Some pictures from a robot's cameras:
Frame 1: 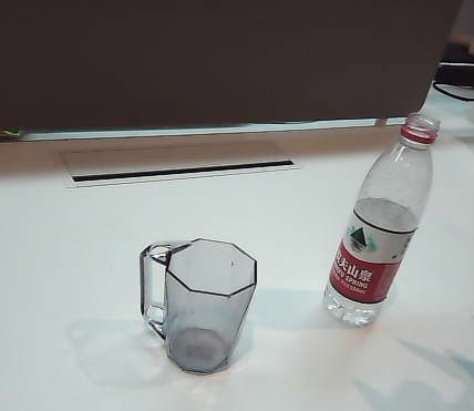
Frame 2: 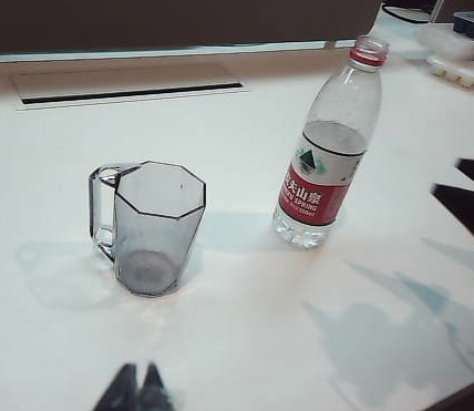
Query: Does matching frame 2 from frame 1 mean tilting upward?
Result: no
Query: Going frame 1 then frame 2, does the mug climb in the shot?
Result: yes
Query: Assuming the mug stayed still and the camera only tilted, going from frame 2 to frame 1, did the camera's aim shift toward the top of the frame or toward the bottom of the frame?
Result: toward the top of the frame
